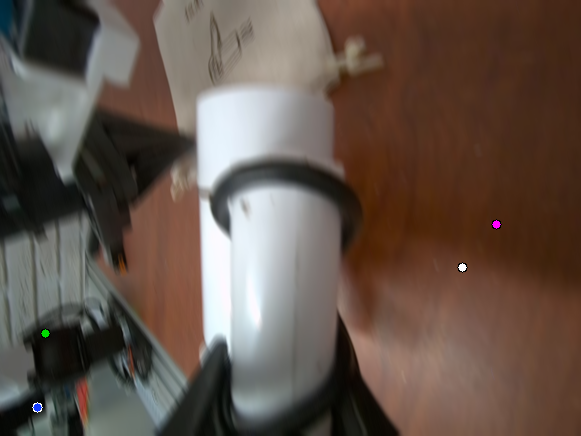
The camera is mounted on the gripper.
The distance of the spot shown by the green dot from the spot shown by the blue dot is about 10 centimeters.
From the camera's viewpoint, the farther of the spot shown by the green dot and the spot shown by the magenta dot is the spot shown by the green dot.
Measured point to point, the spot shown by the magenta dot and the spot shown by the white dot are 3 centimeters apart.
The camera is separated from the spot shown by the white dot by 14 centimeters.
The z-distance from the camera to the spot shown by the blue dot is 35 centimeters.
